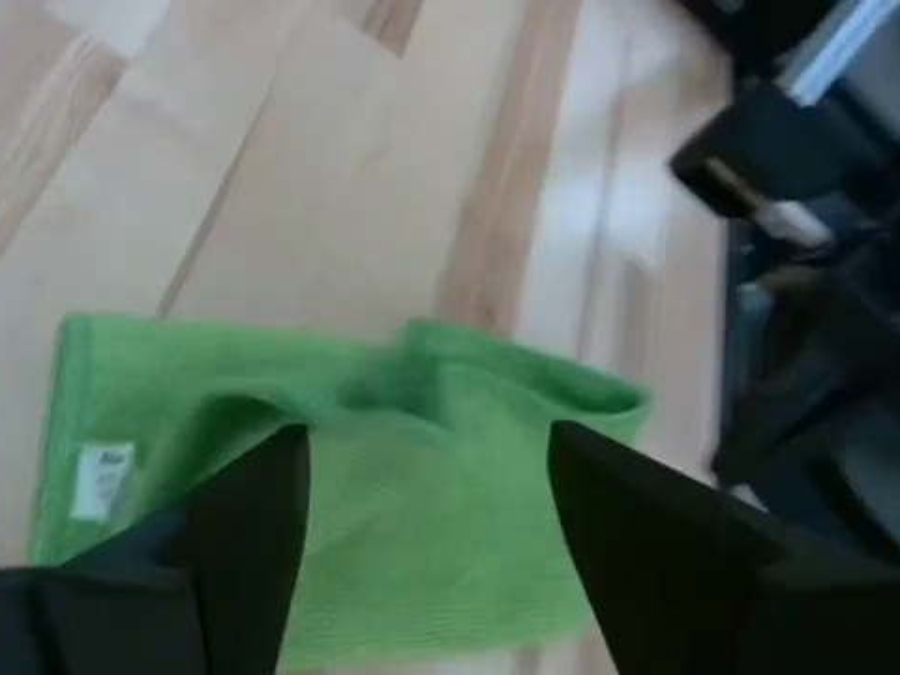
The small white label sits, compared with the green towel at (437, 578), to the left in the photo.
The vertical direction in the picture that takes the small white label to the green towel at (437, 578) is down.
